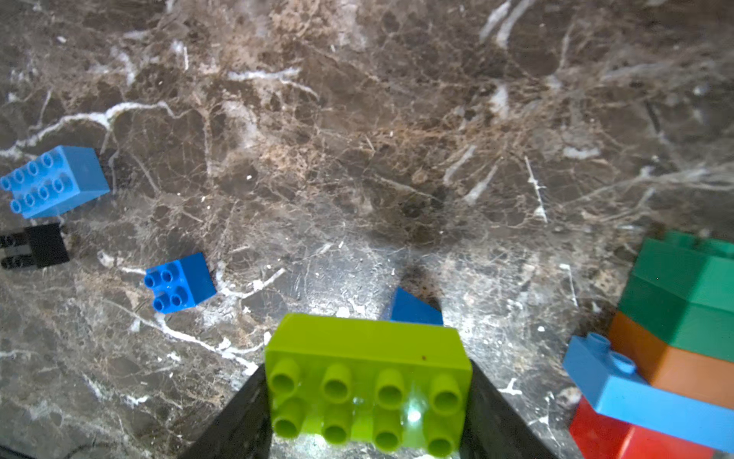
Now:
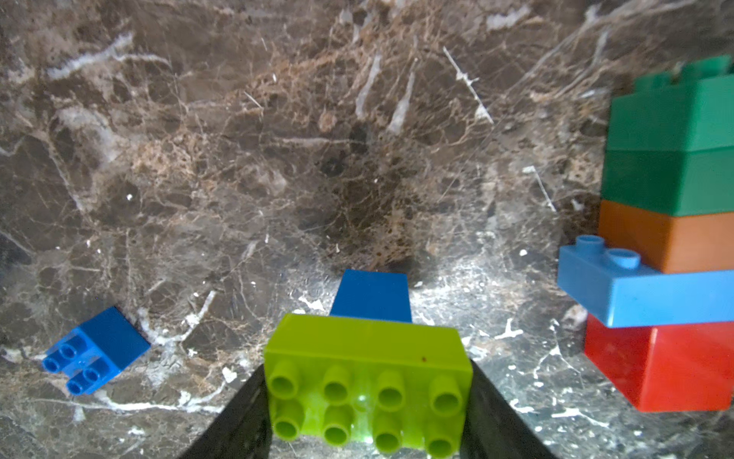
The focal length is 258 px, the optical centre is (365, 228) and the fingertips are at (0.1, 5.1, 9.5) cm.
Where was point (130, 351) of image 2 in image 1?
[204, 292]
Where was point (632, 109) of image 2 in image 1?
[658, 253]
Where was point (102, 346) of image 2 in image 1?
[189, 281]
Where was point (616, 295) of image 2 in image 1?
[608, 389]
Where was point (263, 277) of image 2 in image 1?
[327, 272]
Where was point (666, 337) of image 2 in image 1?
[640, 439]
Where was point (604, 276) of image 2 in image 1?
[603, 371]
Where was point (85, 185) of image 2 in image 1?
[219, 157]
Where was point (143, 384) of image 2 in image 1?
[196, 321]
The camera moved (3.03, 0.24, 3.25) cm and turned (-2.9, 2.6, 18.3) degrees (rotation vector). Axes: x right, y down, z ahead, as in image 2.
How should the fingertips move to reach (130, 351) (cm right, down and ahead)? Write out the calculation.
Match in image 1: (204, 292)
Lens distortion: small
Without the rotation = (204, 292) rotated by (2.9, -2.6, -18.3) degrees = (217, 330)
Shift in x = 217 - 130 = 87 px
Pixels from centre = 217 - 365 = -148 px
Depth = (focal length · move right - pixels from centre · move ahead) / shift = (258 · 3.03 - (-148) · 3.25) / 87 = (781.74 - (-481)) / 87 = 1262.74 / 87 = 14.5 cm
Right of the camera ≈ -13.3 cm
Down from the camera ≈ 6.5 cm
Offset = (right, down, depth) - fingertips = (-13.3, 6.5, 14.5) - (0.1, 5.1, 9.5) = (-13.4, 1.4, 5.0) cm
Between the fingers? no
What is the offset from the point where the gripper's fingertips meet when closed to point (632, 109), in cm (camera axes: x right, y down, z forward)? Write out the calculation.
Match in image 1: (658, 253)
Lens distortion: small, but non-square pixels can throw off triangulation
Depth ≈ 9.6 cm
Right of the camera ≈ 9.9 cm
Down from the camera ≈ -4.1 cm
Offset = (right, down, depth) - fingertips = (9.9, -4.1, 9.6) - (0.1, 5.1, 9.5) = (9.8, -9.2, 0.1) cm
Between the fingers? no
